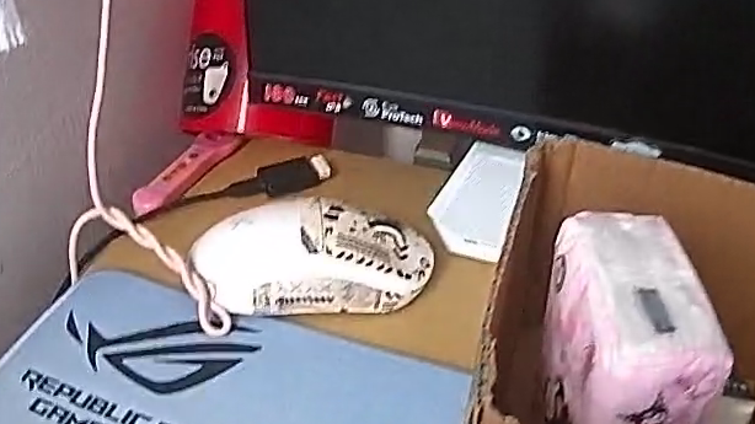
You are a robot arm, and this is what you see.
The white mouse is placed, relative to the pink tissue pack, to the left in this shot.
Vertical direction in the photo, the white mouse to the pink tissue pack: down.
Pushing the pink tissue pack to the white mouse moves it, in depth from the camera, farther
